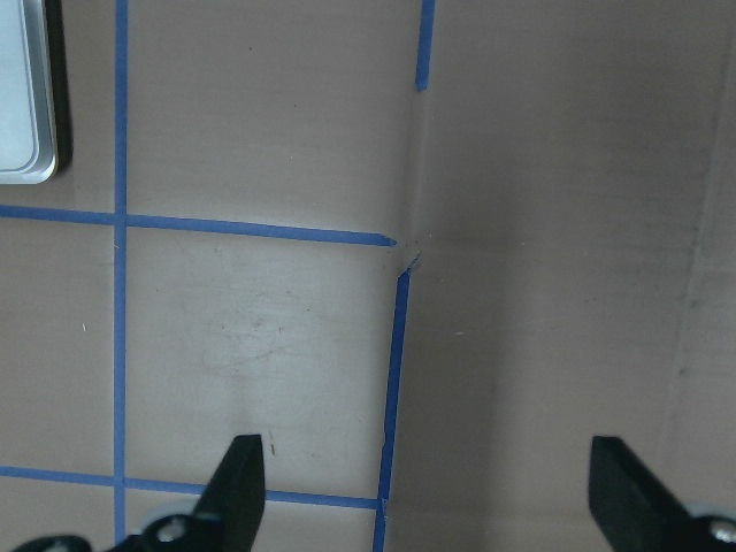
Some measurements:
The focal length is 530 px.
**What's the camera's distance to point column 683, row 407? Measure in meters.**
That's 0.459 m.

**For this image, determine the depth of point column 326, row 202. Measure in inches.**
17.2 in.

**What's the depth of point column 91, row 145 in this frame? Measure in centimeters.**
43.2 cm or so.

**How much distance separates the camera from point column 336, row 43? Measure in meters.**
Looks like 0.417 m.

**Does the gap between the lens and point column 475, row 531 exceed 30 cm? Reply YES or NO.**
YES

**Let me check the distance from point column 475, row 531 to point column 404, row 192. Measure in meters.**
It's about 0.309 m.

